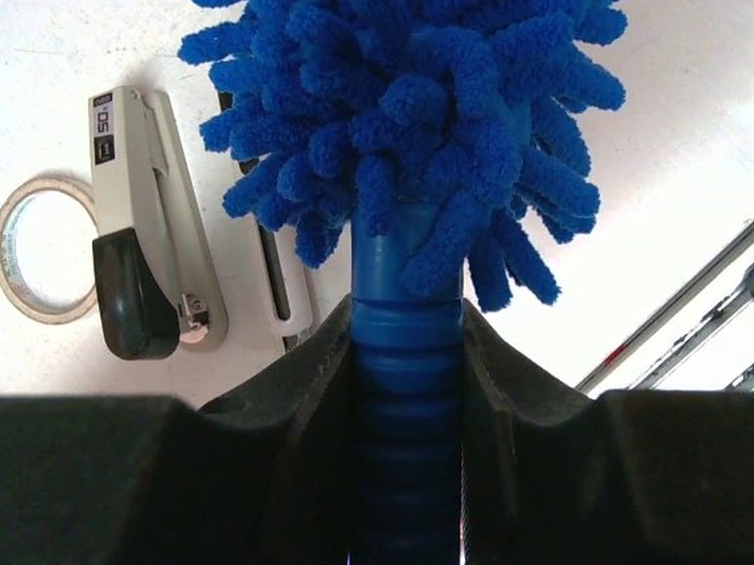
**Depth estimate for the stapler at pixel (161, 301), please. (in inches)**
10.4in

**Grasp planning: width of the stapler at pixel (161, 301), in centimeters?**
5.3cm

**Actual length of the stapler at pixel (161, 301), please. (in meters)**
0.144m

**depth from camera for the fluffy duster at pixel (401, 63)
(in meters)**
0.099m

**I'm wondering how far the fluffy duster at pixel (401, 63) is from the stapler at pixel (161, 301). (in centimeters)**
21.6cm

